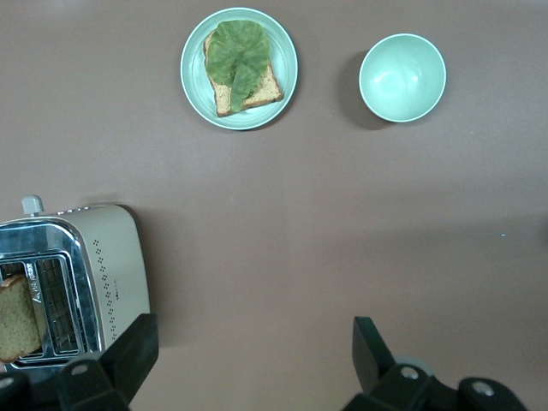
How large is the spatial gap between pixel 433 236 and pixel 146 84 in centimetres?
58.4

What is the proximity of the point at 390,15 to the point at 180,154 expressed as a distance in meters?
0.435

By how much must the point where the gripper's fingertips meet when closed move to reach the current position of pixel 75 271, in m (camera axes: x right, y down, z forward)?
(-0.264, 0.023, 0.285)

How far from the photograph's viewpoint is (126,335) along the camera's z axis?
0.419ft

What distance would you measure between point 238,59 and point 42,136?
392mm

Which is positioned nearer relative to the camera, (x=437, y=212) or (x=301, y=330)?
(x=437, y=212)

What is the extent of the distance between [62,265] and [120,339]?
0.399 m

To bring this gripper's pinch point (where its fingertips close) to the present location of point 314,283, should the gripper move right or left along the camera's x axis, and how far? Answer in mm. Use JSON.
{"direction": "right", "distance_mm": 81}

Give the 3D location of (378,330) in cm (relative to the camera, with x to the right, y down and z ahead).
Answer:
(19.4, 23.1, 62.7)

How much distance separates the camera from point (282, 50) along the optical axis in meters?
0.562

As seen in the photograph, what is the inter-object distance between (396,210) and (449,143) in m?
0.149

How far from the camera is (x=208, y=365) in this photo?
651mm

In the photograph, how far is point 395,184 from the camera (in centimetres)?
59.2

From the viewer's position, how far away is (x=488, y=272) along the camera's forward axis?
1.982ft

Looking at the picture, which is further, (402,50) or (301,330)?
(301,330)

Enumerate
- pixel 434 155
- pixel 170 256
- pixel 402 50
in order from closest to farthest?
pixel 402 50 → pixel 434 155 → pixel 170 256

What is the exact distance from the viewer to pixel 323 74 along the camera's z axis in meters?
0.574

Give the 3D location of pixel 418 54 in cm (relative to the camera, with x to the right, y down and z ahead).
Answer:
(22.8, -25.0, 53.2)

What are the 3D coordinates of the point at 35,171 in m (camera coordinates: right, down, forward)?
(-0.452, -0.070, 0.617)

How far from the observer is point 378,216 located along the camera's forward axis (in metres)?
0.601

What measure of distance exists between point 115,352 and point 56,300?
0.454 metres

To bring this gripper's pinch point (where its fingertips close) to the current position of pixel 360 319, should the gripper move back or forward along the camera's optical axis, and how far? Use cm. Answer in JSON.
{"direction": "back", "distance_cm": 1.9}

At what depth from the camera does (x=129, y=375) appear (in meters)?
0.123

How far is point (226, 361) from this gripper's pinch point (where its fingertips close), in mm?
546

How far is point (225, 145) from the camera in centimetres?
59.7

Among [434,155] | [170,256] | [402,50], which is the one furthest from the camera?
[170,256]

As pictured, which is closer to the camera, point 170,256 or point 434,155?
point 434,155
